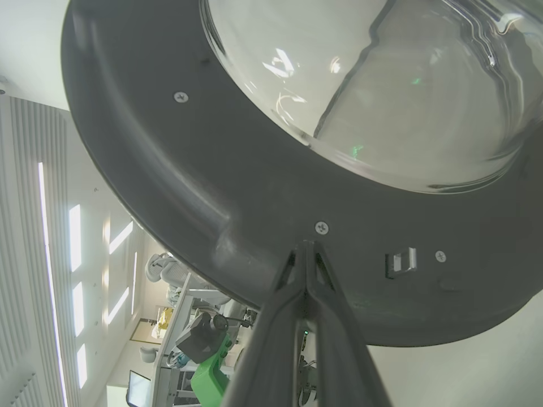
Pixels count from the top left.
**Question:** What's the depth of pixel (55, 239) in this frame in meters?
**Answer:** 2.34 m.

**Question:** What's the depth of pixel (92, 193) in this frame in meters?
**Answer:** 2.63 m.

**Question:** What's the depth of pixel (94, 247) in this frame in meters?
**Answer:** 2.73 m.

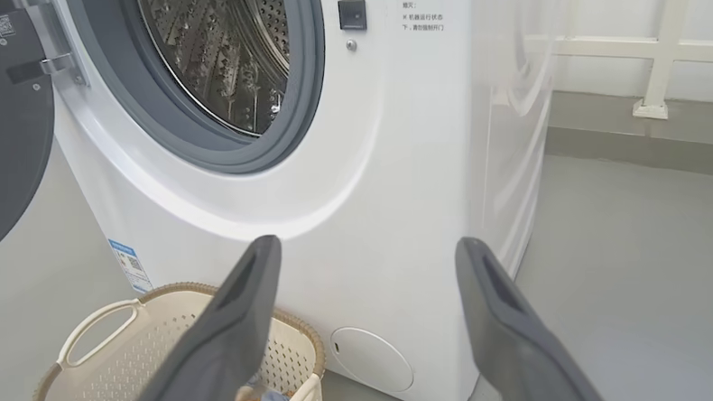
**Question:** What's the depth of pixel (383, 140) in this frame in meters?
**Answer:** 0.36 m.

**Question:** What's the depth of the steel drum seen at (210, 16) in this frame in meters?
**Answer:** 0.75 m.

**Question:** What's the depth of pixel (377, 2) in this frame in meters?
**Answer:** 0.32 m.

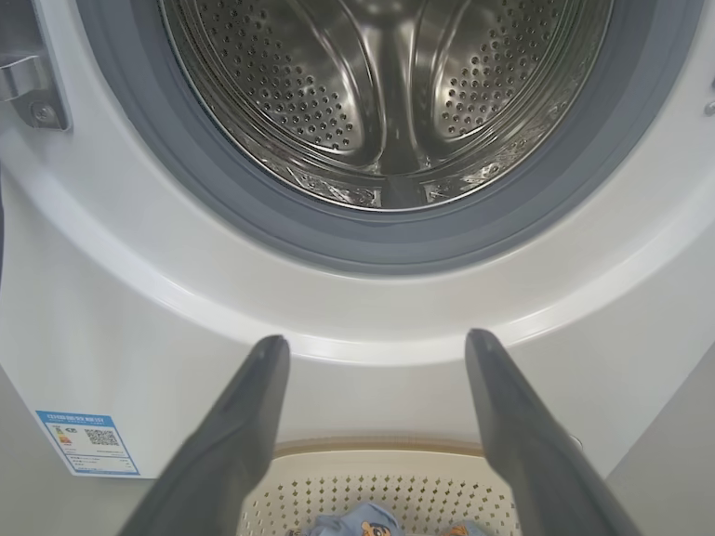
**Question:** What's the depth of the blue label seen at (88, 442) in this frame in meters?
**Answer:** 0.44 m.

**Question:** What's the depth of pixel (379, 254) in this frame in meters?
**Answer:** 0.34 m.

**Question:** What's the depth of pixel (553, 138) in this frame in meters?
**Answer:** 0.31 m.

